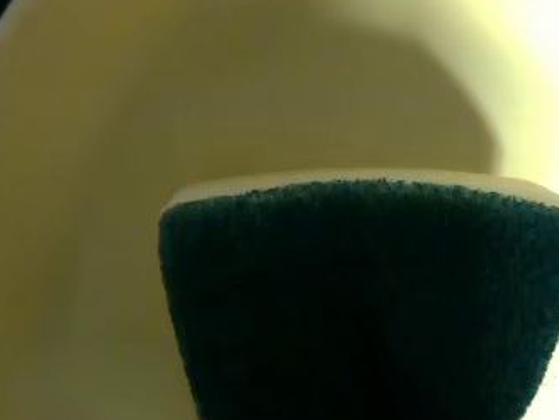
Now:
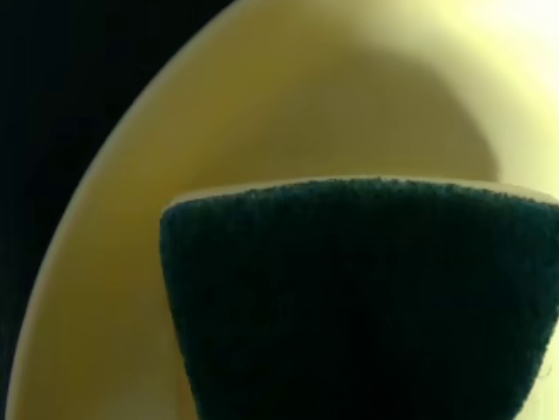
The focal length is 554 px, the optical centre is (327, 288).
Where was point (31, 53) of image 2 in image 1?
out of view
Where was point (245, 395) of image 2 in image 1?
moved
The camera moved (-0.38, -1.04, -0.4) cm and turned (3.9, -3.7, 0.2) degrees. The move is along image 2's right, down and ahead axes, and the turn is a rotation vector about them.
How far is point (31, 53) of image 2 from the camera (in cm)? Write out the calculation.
Same point in image 1: out of view, so can't triangulate
Estimated depth: about 9.4 cm
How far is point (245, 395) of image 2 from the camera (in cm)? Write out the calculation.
Same point in image 1: it moved, so can't triangulate
Estimated depth: about 8.2 cm
